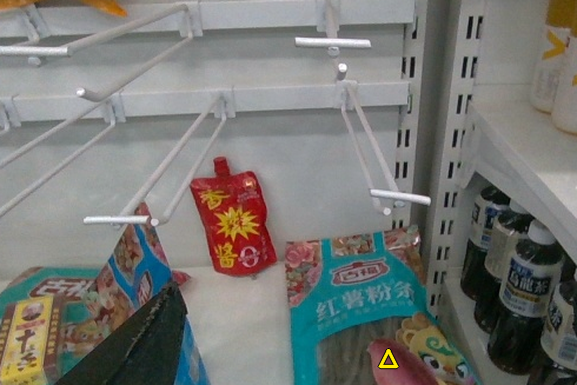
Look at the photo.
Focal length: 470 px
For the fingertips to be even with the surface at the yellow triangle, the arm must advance 0.269 m.
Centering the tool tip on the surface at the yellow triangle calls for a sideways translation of 0.053 m to the right.
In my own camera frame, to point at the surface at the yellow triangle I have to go down.
